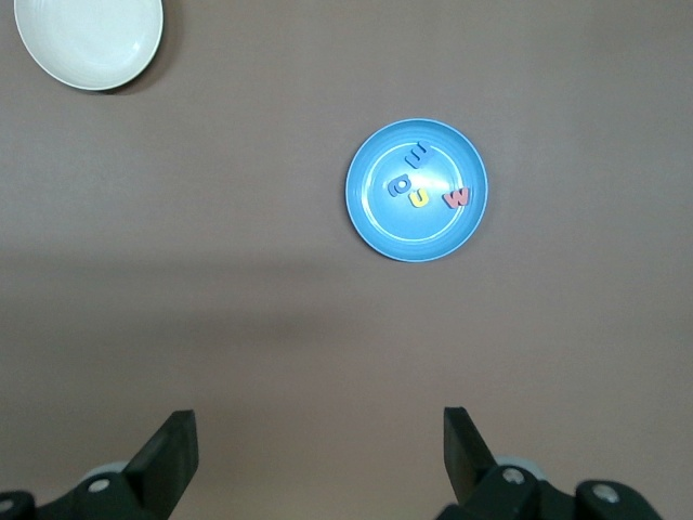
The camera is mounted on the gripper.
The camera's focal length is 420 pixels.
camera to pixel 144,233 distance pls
It's about 61.6 cm away.
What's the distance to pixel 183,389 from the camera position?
64.2 cm or so.
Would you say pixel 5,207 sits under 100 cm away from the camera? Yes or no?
Yes
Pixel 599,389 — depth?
The depth is 63.3 cm.
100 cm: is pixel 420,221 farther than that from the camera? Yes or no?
No
